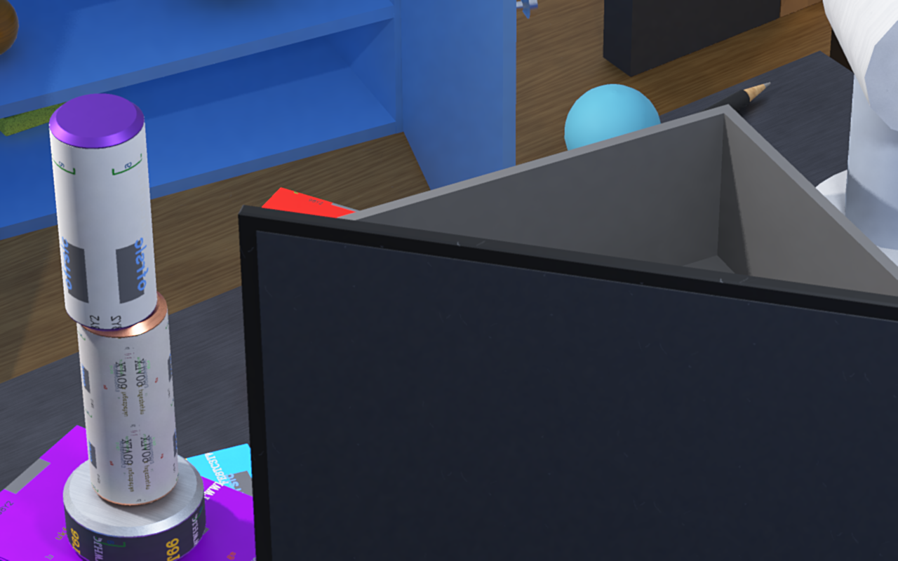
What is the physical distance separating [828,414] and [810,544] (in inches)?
3.19

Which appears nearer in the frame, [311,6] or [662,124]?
[662,124]

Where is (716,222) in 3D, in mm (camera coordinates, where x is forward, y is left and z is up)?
(2356, -183, 40)

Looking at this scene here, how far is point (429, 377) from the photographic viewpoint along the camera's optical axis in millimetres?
1661

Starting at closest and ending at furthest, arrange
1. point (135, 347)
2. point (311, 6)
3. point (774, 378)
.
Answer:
point (774, 378) < point (135, 347) < point (311, 6)

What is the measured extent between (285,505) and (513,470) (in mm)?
127

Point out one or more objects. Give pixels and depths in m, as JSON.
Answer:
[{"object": "can", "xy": [130, 409], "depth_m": 2.019}]

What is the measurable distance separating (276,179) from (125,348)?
2030 mm

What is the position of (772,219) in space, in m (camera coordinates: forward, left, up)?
(2.282, -0.214, 0.041)

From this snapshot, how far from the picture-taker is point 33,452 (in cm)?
220.8

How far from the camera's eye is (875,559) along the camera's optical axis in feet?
5.44

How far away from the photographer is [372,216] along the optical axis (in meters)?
2.21

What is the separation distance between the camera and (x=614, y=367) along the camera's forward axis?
1.63m

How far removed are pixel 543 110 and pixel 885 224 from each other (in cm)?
183.6

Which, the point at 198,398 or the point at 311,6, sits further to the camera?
the point at 311,6

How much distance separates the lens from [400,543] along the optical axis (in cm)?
172.8

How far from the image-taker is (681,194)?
7.634 feet

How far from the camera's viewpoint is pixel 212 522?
82.99 inches
